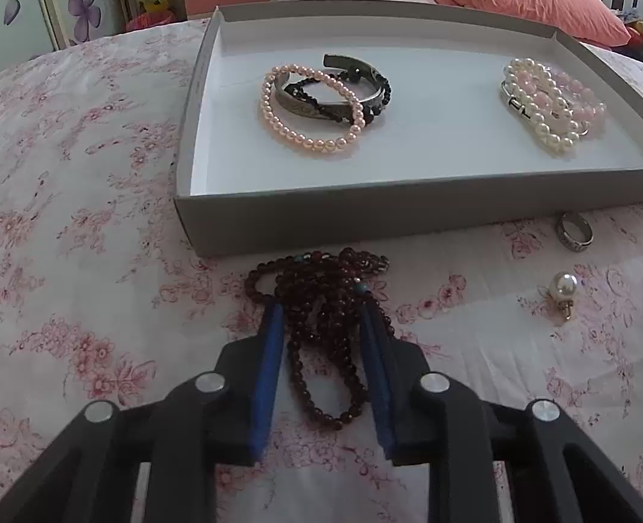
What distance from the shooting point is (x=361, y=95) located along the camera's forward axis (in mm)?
210

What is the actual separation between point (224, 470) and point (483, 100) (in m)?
0.252

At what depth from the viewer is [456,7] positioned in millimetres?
249

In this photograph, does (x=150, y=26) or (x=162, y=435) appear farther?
(x=150, y=26)

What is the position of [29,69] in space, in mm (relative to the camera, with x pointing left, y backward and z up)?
(314, -262, 194)

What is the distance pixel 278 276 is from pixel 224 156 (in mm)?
77

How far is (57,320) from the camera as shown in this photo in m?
0.125

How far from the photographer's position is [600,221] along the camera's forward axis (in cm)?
16.3

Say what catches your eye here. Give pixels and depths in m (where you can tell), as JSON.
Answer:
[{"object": "dark red bead necklace", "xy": [329, 307]}, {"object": "pearl earring", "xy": [563, 289], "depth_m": 0.132}, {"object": "silver ring", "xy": [575, 232]}, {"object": "grey tray", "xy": [431, 202], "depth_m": 0.134}]

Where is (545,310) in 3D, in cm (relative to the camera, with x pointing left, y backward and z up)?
(-9.4, -13.5, -2.3)

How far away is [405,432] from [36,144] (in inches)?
10.53

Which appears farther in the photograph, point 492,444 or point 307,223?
point 307,223

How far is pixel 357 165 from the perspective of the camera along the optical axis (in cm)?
17.6

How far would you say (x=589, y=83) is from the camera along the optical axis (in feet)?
0.800

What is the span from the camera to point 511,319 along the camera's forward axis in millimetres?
133

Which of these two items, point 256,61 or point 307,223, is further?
point 256,61

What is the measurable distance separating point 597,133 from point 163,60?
344mm

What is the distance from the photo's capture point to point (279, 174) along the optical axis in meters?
0.171
